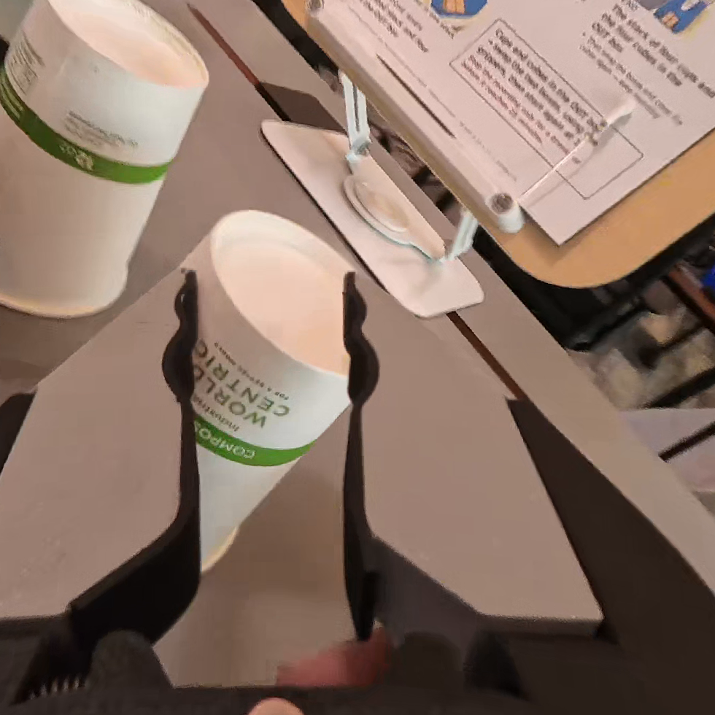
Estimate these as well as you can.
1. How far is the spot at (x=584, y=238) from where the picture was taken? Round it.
38 centimeters.
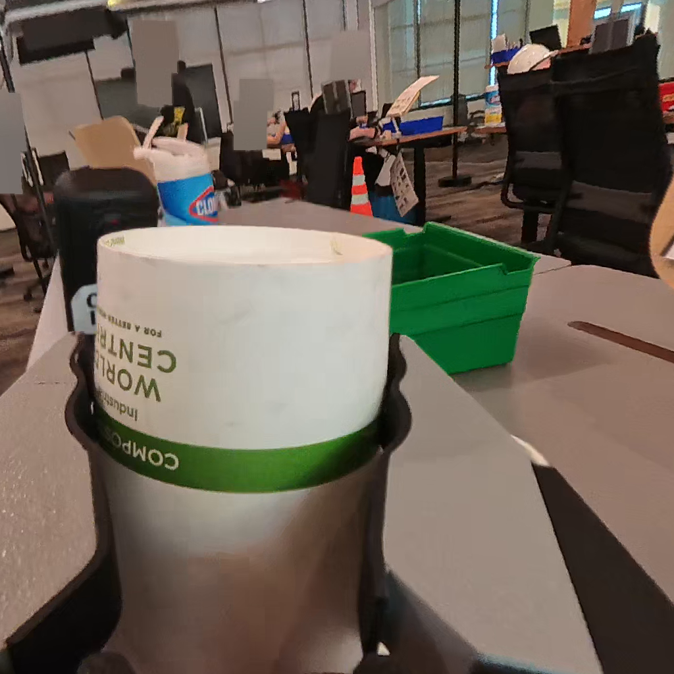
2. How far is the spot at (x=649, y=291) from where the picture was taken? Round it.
69 centimeters.
